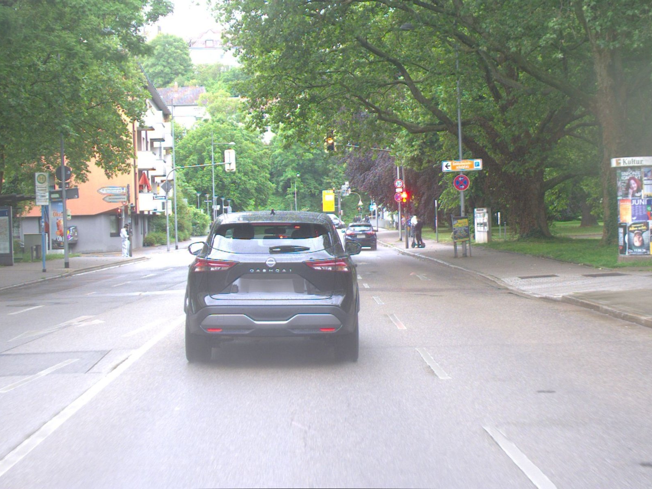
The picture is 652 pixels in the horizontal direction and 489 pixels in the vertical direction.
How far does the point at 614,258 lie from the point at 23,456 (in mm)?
31695

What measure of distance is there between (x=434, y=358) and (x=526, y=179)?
48106 mm

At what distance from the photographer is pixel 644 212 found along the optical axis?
36697 millimetres

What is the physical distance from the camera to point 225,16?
190 feet

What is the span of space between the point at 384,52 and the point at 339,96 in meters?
3.22

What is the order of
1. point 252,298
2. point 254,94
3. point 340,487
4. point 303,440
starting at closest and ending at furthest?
point 340,487 → point 303,440 → point 252,298 → point 254,94

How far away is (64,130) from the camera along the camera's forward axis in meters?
51.6

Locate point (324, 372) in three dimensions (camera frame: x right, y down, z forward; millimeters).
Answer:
(-19, 1269, 13973)

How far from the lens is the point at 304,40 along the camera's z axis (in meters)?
50.0

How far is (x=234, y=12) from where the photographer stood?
2362 inches

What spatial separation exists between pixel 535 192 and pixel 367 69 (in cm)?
1065

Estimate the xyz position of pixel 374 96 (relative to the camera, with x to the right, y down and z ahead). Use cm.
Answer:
(225, -678, 6431)

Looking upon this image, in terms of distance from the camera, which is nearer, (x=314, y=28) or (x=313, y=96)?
(x=314, y=28)

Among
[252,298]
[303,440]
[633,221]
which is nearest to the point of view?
[303,440]

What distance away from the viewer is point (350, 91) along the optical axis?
64.7 meters

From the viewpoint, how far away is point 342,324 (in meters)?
13.6

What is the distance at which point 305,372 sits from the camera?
46.0 feet

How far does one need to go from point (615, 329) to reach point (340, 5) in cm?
3494

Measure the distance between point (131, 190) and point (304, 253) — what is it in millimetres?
61740

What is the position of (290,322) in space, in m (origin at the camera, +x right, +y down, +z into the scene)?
(-0.34, 0.75, 13.61)

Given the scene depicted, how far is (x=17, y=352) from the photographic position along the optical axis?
16501 millimetres

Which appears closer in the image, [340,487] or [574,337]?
[340,487]

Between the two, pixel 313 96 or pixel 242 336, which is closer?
pixel 242 336
